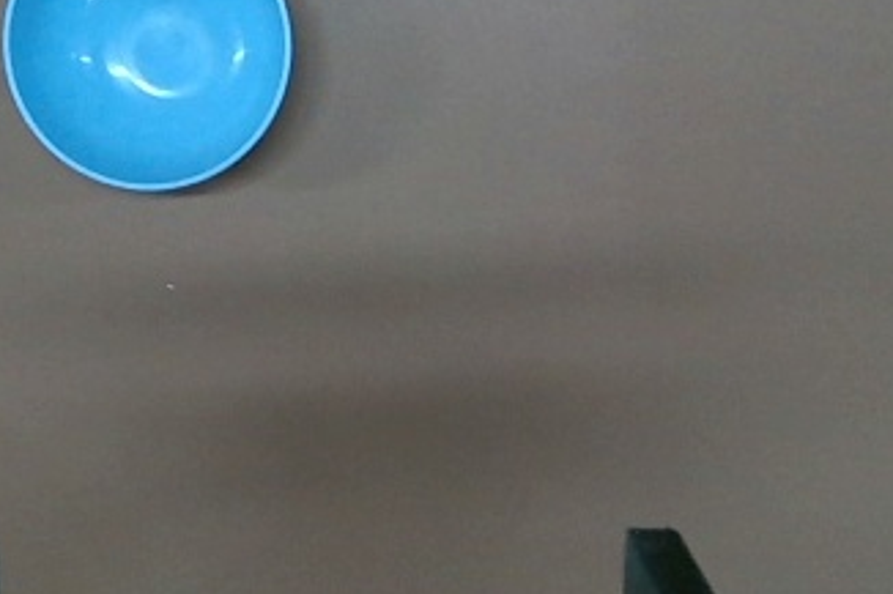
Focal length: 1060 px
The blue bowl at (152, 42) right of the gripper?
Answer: no
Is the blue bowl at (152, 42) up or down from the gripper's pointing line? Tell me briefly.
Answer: Move up.
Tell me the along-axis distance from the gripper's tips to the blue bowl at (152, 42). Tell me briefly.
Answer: It's 380 mm.
